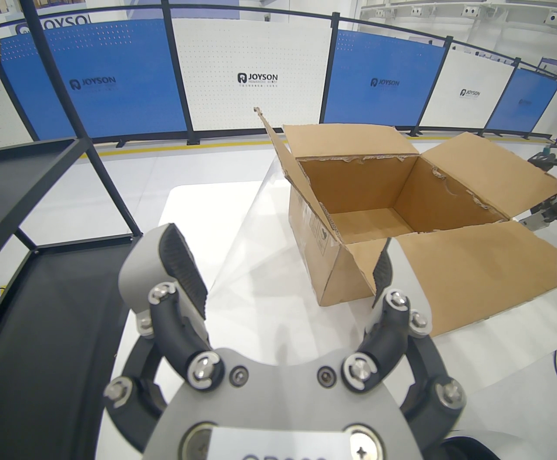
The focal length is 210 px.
Q: I want the one farther from the camera, the surface at (163, 341) or the surface at (185, 174). Answer in a sentence.
A: Looking at the surface at (163, 341) and the surface at (185, 174), the one further back is the surface at (185, 174).
Q: the surface at (455, 23) or the surface at (261, 69) nearer to camera
Answer in a sentence.
A: Between the surface at (455, 23) and the surface at (261, 69), the lens is nearest to the surface at (261, 69).
Q: Need depth of the surface at (470, 126) from the camera. Measure in meters. Answer in a sentence.
A: Measured from the camera, the surface at (470, 126) is 3.1m away.
Q: distance from camera to the surface at (294, 62)? Measure in meters. Answer in a sentence.
A: Measured from the camera, the surface at (294, 62) is 2.1m away.
Q: How far apart, point to point, are the surface at (163, 341) and the surface at (470, 126)? Measure in meters. Answer in a sentence.
A: The 3D distance between the surface at (163, 341) and the surface at (470, 126) comes to 4.6m.
